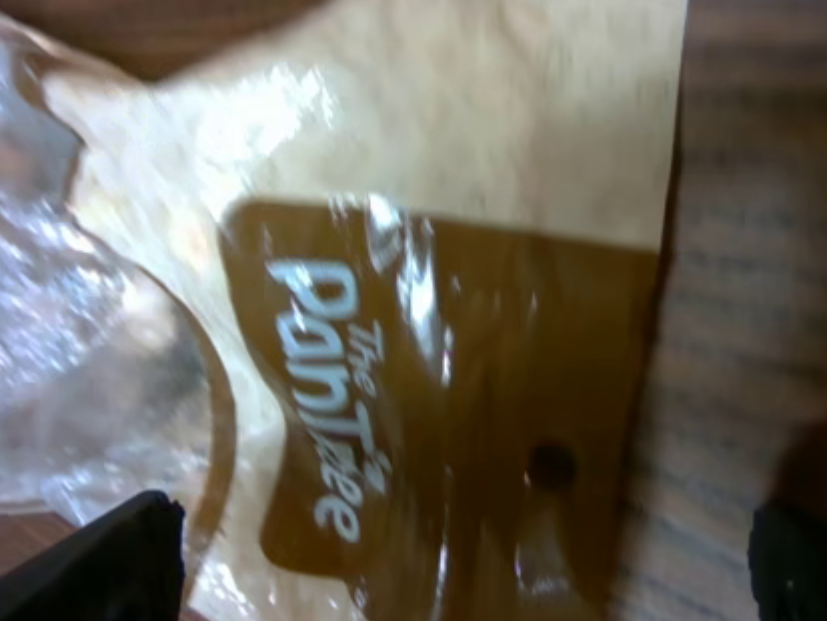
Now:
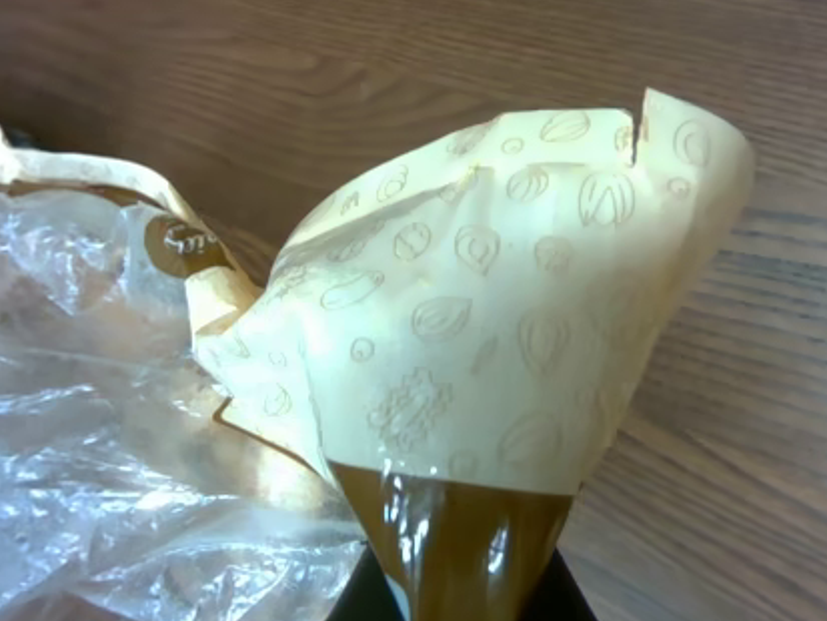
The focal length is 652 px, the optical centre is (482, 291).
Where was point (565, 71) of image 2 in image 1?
out of view
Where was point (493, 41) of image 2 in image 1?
out of view
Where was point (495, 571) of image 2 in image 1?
moved
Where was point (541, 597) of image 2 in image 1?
on the gripper
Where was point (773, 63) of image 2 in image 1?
out of view
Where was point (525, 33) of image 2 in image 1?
out of view
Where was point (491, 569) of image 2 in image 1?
moved
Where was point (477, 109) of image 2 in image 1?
out of view
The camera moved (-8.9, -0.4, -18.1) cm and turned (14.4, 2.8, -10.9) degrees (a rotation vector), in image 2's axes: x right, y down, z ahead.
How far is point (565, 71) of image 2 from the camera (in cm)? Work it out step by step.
Same point in image 1: out of view, so can't triangulate
Depth ≈ 34.0 cm
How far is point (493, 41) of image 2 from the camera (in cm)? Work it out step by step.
Same point in image 1: out of view, so can't triangulate
Depth ≈ 36.2 cm
